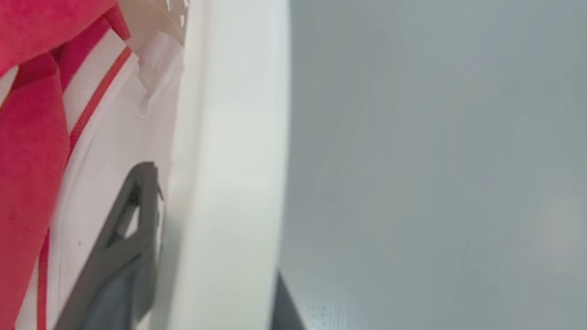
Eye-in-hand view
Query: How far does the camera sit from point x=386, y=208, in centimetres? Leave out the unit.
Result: 22.3
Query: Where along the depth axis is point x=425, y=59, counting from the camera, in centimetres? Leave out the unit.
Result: 22.3
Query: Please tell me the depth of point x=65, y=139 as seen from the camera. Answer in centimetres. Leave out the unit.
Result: 14.2
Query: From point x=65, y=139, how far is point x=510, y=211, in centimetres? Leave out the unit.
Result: 17.9
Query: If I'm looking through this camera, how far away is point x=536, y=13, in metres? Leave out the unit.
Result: 0.226
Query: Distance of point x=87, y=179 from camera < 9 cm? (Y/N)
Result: N.
